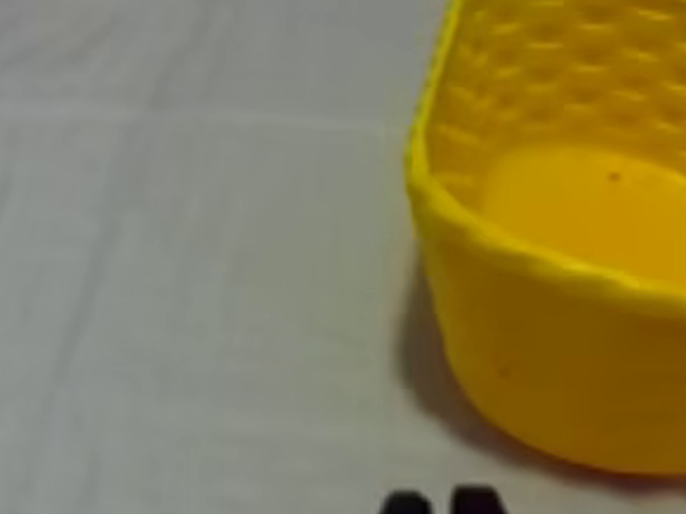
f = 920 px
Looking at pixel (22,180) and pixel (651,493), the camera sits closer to pixel (651,493).
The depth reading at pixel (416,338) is 348 mm.
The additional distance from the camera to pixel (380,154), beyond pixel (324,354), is 89 mm.
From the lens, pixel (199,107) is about 450 mm away.
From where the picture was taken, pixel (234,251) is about 378 mm away.
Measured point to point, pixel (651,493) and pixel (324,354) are 130 mm apart.
